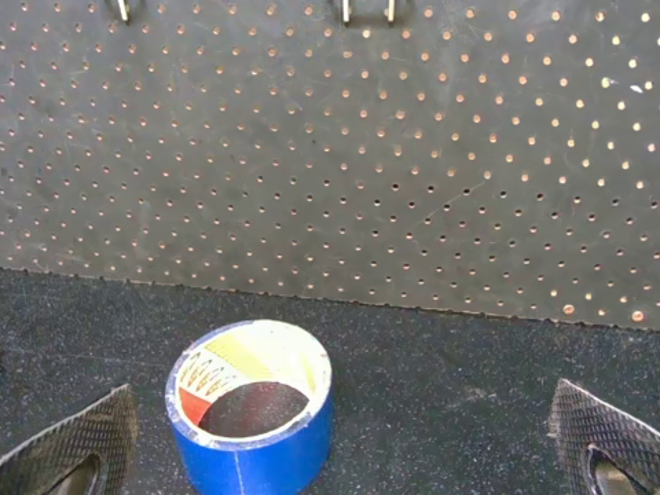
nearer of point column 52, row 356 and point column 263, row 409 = Point column 263, row 409
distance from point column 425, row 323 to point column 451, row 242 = 7cm
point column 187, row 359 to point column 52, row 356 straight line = 14cm
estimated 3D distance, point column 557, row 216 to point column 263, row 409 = 24cm
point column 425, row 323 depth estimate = 35cm
